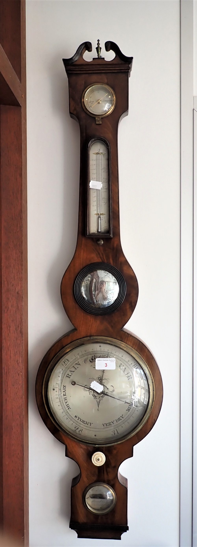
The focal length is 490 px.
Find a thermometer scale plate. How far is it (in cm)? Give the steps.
Position in the image: (96, 194)
Edges: (99, 138), (99, 236)
Span in pixels = 236 − 138 = 98 px
Actual span ≈ 18.6 cm
Distance from the camera = focal length × actual span / span in pixels = 490 × 18.6 / 98 = 93.0 cm
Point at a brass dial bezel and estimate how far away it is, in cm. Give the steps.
Position in the image: (113, 343)
Edges: (49, 365), (152, 405)
Span in pixels = √((152 − 49)² + (405 − 365)²) = 110 px
Actual span ≈ 21.2 cm
Distance from the camera = focal length × actual span / span in pixels = 490 × 21.2 / 110 = 94.4 cm
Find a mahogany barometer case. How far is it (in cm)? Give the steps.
Position in the image: (97, 308)
Edges: (97, 44), (101, 534)
Span in pixels = √((101 − 97)² + (534 − 44)²) = 490 px
Actual span ≈ 93.9 cm
Distance from the camera = focal length × actual span / span in pixels = 490 × 93.9 / 490 = 93.9 cm
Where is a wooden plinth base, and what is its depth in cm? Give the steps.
Position in the image: (98, 531)
Edges: (70, 527), (126, 531)
Span in pixels = √((126 − 70)² + (531 − 527)²) = 56 px
Actual span ≈ 11.0 cm
Distance from the camera = focal length × actual span / span in pixels = 490 × 11.0 / 56 = 96.2 cm
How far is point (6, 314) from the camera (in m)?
0.95
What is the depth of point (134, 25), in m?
0.98
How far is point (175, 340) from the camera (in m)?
0.99
